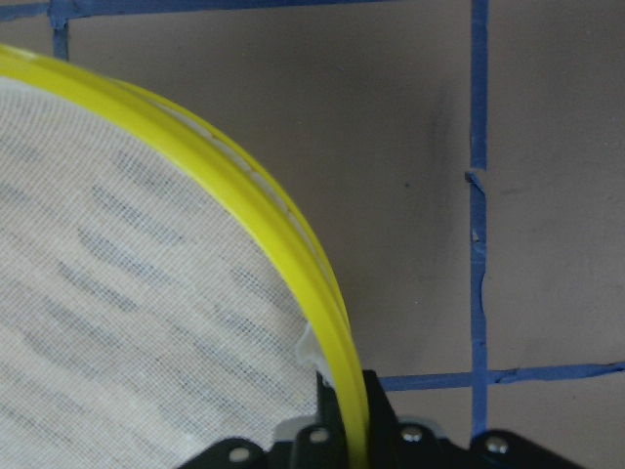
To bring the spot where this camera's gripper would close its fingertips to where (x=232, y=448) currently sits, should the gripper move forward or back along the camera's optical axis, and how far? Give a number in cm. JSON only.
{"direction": "back", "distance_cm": 5.5}

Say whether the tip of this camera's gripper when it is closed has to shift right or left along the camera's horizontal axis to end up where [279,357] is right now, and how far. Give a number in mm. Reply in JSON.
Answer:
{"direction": "left", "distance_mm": 24}

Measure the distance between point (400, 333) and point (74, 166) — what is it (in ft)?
0.696

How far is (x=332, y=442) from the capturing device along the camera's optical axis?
11.1 centimetres

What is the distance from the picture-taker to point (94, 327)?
0.533ft

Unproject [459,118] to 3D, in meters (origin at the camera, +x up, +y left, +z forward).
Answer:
(0.068, -0.086, 0.268)

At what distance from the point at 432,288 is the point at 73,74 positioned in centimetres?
23.1

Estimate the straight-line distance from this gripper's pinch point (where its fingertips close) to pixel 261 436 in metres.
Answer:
0.034

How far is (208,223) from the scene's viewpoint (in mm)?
144

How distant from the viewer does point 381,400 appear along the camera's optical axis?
0.442ft

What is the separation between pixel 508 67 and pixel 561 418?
0.226m

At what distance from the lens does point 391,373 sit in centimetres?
29.1

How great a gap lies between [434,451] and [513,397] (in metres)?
0.219

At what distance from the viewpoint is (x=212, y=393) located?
0.163 metres

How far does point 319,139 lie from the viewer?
0.884 feet

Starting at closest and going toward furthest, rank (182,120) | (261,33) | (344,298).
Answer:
(182,120) → (261,33) → (344,298)

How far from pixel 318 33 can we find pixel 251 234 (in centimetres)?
19.1

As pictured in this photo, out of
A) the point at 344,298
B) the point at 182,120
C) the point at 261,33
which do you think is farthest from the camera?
the point at 344,298

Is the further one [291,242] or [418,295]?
[418,295]

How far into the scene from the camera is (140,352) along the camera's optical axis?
16.3 centimetres

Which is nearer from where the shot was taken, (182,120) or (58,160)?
(182,120)

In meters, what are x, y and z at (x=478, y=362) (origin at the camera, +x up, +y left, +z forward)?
(-0.082, -0.104, 0.290)

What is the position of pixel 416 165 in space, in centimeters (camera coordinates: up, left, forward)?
(4.1, -6.1, 27.2)

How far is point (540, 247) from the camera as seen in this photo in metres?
0.280

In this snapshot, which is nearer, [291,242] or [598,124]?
[291,242]

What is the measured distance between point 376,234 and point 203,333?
146 millimetres

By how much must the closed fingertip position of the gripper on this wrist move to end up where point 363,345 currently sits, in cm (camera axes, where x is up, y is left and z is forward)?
(-1.3, -1.9, 12.8)
